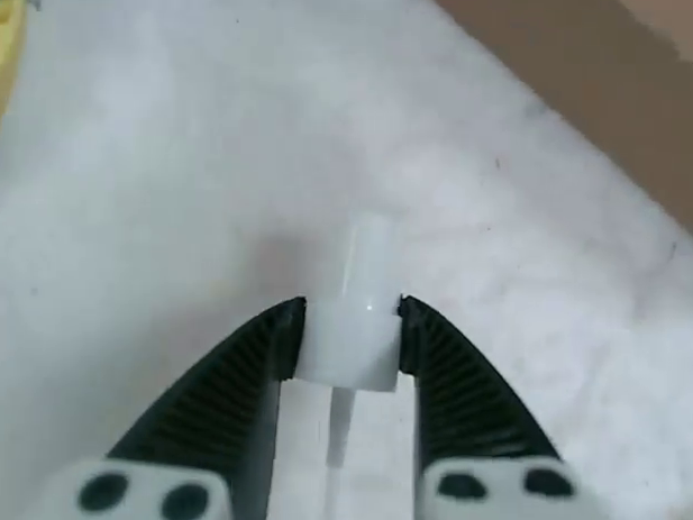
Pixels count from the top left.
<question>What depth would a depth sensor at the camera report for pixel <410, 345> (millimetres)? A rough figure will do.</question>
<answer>121</answer>
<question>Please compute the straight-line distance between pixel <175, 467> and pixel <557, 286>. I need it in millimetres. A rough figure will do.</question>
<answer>130</answer>
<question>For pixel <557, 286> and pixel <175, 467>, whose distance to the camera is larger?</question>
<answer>pixel <557, 286></answer>
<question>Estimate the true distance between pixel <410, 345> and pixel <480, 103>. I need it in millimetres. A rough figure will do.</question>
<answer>96</answer>
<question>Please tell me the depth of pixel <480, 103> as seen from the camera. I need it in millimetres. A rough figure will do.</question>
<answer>173</answer>
